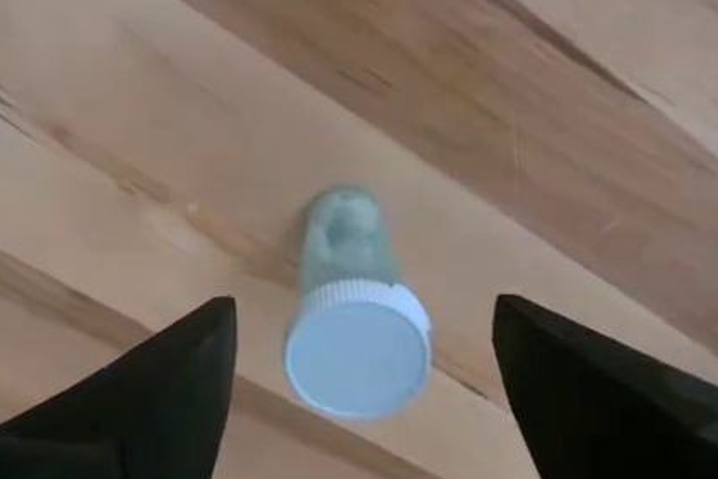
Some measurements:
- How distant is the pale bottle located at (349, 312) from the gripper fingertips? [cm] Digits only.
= 1.3
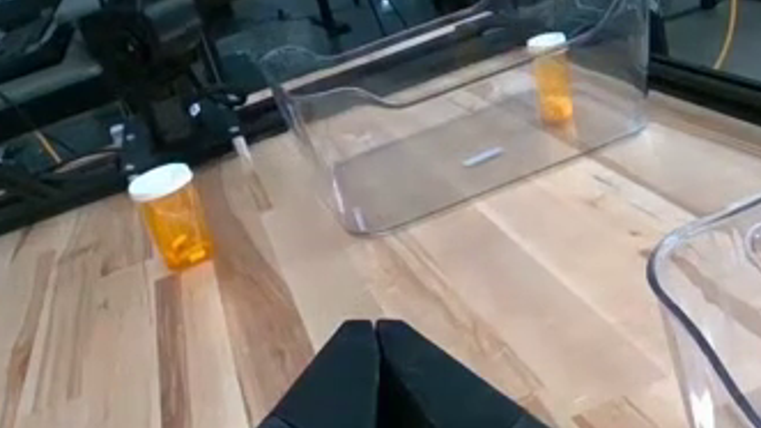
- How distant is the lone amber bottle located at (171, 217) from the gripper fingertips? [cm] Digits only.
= 42.2
